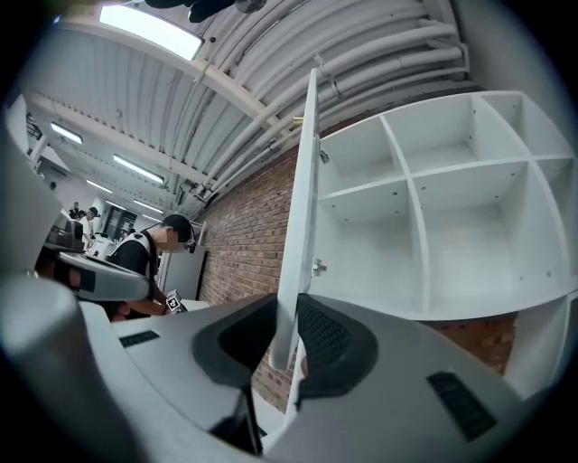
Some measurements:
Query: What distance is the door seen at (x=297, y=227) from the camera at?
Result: 11.7 cm
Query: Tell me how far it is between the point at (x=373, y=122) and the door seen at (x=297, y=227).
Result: 57.3 cm
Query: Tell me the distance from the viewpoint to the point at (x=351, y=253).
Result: 51.0 cm
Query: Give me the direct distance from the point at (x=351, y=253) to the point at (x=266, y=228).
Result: 73.8 cm
